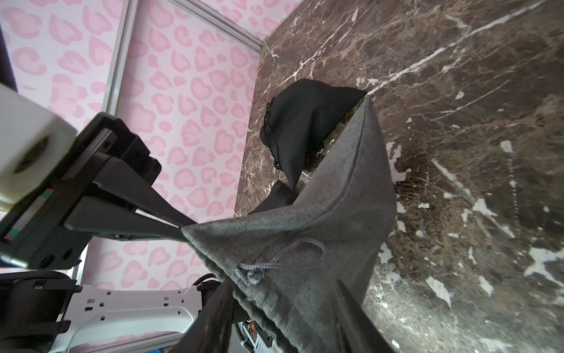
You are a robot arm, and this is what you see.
From the viewpoint of this photo, the spot at 251,180 is 61.7 cm away.
The image puts the spot at 492,270 at a depth of 17.9 cm.
Measured from the camera, the spot at 506,11 is 19.7 cm away.
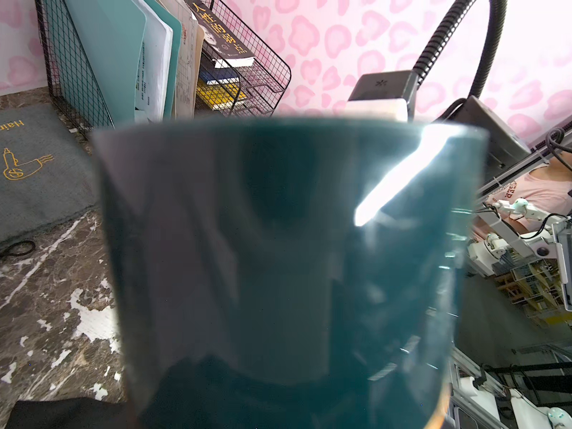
From the viewpoint of this photo, the spot at 542,414 is 72.3 cm away.
The image puts the spot at 536,17 at a depth of 52.5 cm.
Measured from the camera, the spot at 276,18 is 69.1 cm away.
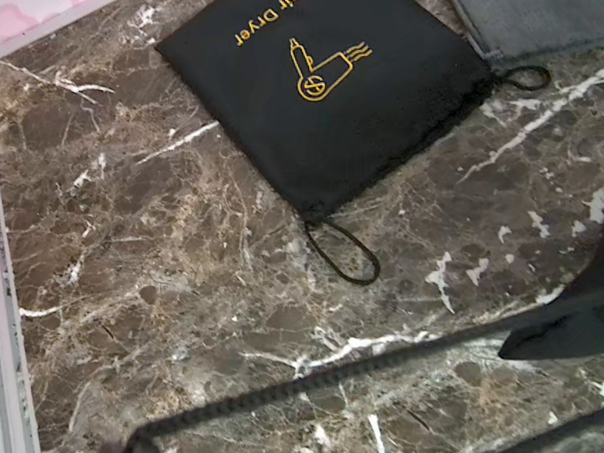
From the viewpoint of this photo, the spot at 397,81 is 50.5 cm away.
The image puts the spot at 71,265 at a depth of 47.4 cm.
Measured from the camera, the spot at 412,381 is 44.6 cm away.
